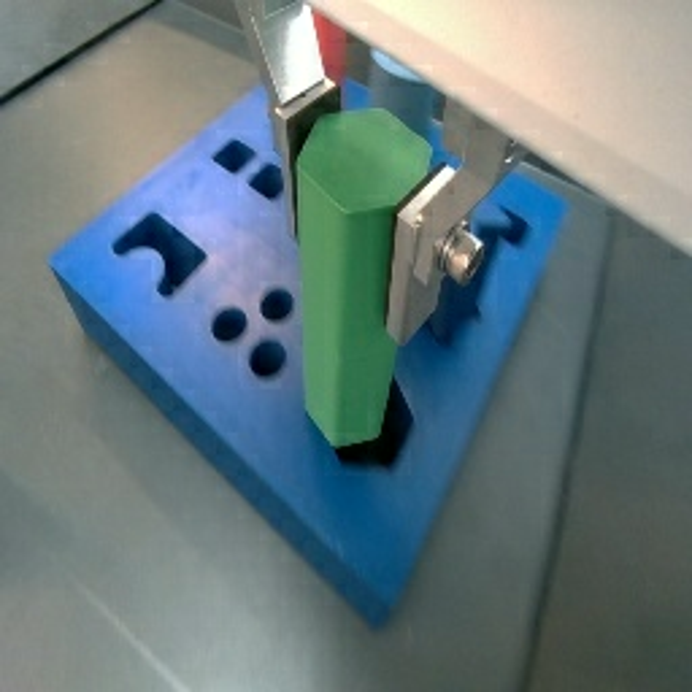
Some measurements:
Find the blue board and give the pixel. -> (201,385)
